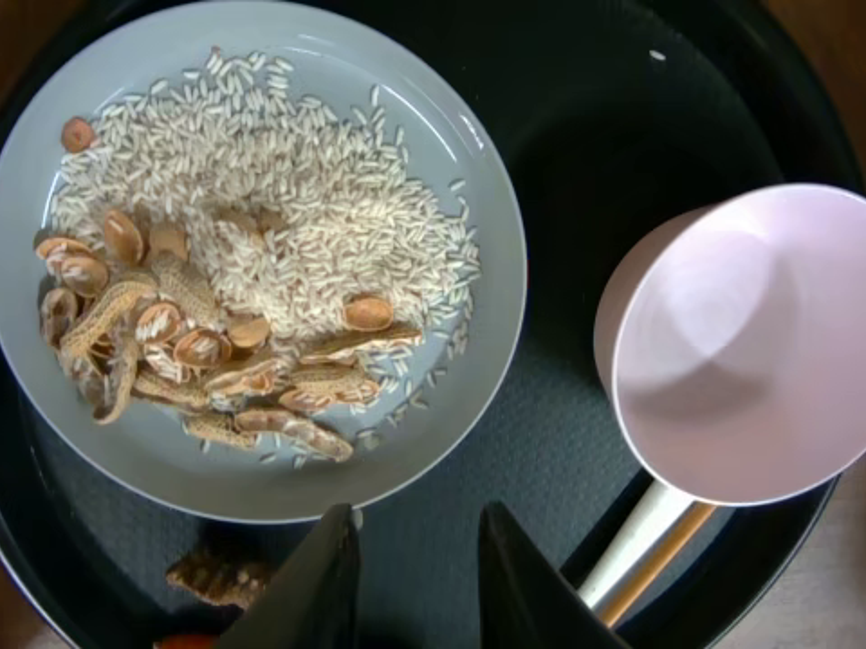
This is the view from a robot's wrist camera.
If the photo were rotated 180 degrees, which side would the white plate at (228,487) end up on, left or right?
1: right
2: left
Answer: 1
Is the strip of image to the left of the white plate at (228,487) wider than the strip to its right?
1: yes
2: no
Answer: 2
